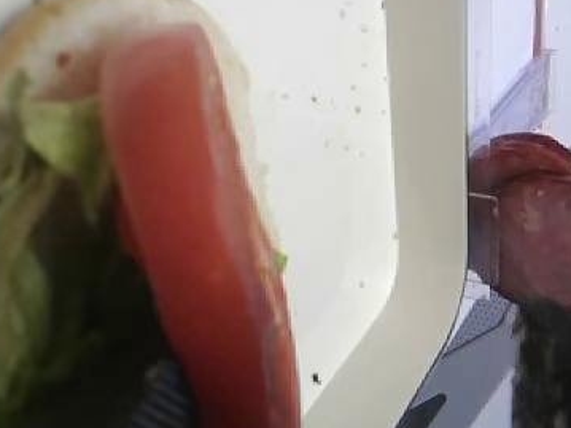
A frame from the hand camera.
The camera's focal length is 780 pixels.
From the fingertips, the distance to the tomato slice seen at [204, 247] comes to 38 mm.
